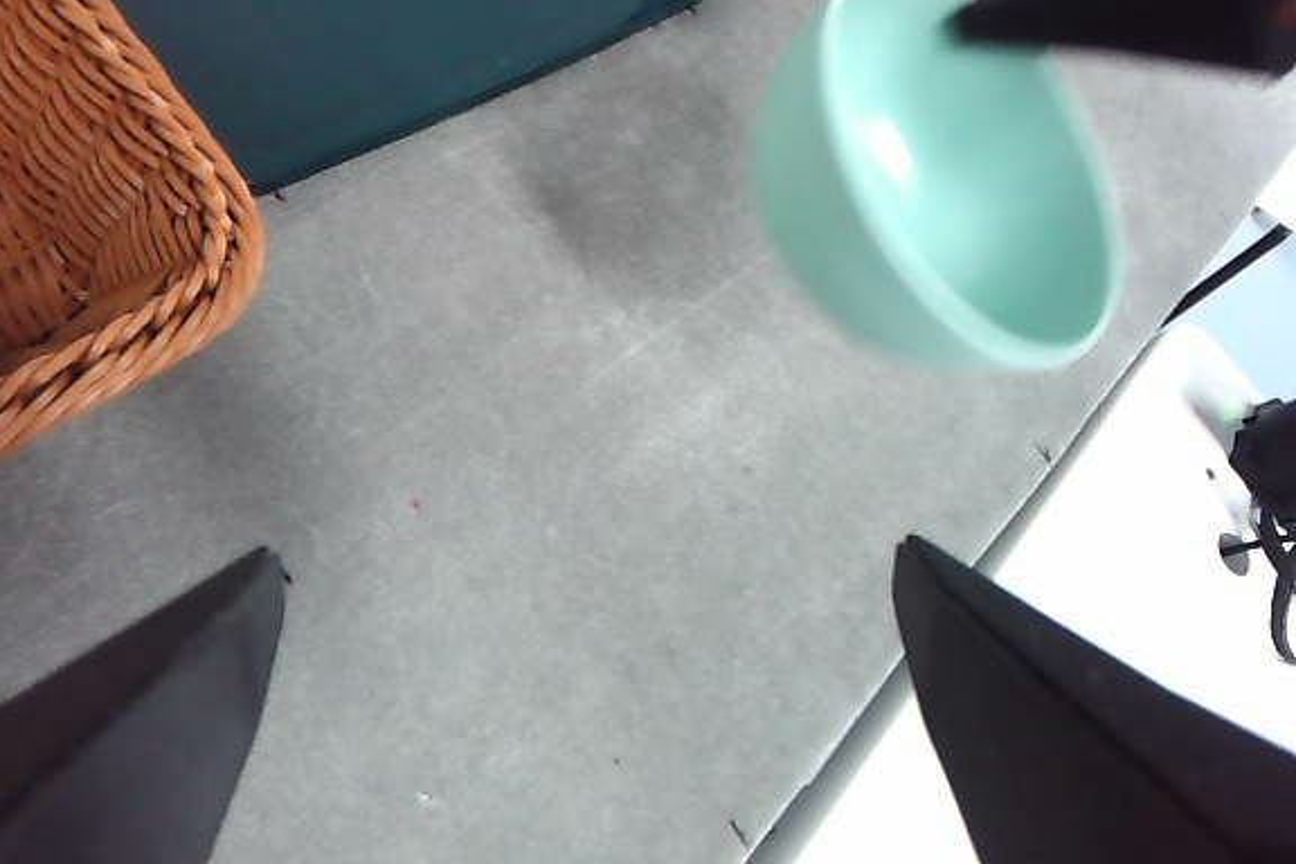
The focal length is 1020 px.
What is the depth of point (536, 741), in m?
0.302
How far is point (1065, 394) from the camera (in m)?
0.464
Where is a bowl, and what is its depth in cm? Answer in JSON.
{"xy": [932, 194], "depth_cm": 33.0}
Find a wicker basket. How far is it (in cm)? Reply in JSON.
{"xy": [93, 228], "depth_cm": 27.8}
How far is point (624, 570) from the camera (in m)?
0.335
